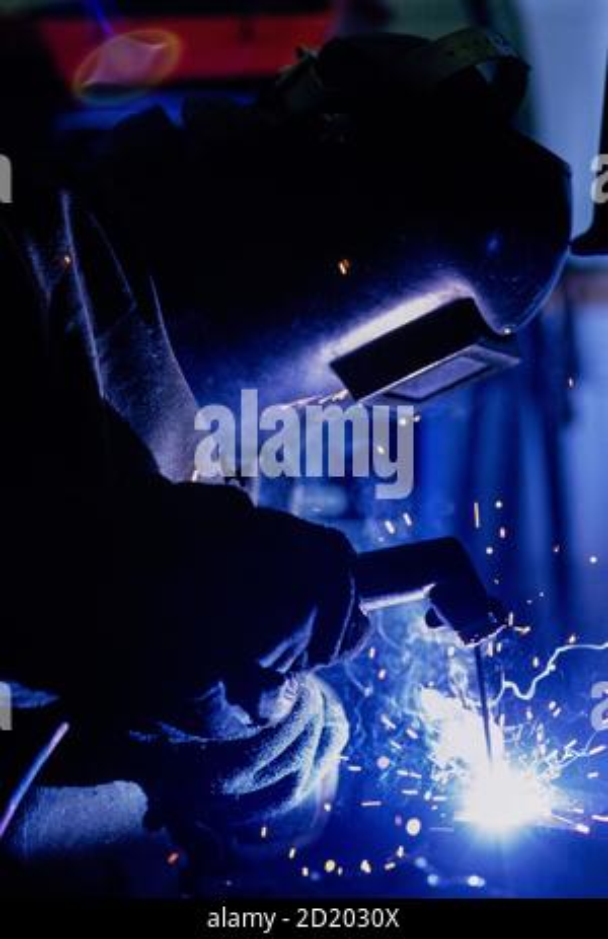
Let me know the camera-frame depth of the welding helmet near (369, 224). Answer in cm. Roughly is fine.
79 centimeters
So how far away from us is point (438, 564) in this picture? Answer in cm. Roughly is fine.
76 centimeters
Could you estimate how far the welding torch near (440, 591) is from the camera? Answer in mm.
758 millimeters
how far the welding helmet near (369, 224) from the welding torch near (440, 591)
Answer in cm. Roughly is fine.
27 centimeters
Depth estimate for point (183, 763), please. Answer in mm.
742 millimeters
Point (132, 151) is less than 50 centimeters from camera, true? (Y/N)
N
